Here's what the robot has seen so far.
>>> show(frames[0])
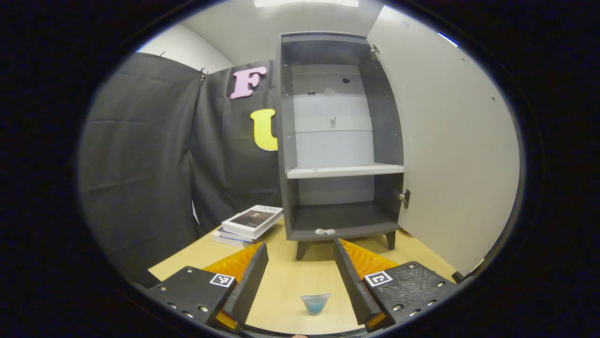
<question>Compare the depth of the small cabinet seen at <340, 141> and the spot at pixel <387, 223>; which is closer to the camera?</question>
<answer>The spot at pixel <387, 223>.</answer>
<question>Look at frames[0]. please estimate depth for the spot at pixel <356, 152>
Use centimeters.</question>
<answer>Roughly 68.3 centimeters.</answer>
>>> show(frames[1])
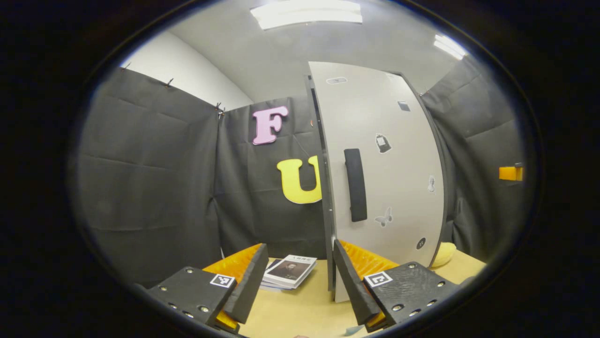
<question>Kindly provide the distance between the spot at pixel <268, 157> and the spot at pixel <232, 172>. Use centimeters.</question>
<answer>Roughly 30.3 centimeters.</answer>
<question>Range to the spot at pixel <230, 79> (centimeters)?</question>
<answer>Roughly 192.6 centimeters.</answer>
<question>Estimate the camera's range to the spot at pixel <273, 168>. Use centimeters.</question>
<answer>Roughly 101.8 centimeters.</answer>
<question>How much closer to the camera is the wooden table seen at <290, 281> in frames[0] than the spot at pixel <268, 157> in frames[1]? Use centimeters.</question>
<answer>70.4 centimeters.</answer>
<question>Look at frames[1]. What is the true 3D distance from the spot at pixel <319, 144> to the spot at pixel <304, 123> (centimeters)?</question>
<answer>Roughly 73.9 centimeters.</answer>
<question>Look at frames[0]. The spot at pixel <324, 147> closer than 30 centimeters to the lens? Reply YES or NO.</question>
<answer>NO.</answer>
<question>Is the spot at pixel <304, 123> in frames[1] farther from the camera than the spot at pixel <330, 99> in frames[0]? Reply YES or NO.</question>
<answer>YES.</answer>
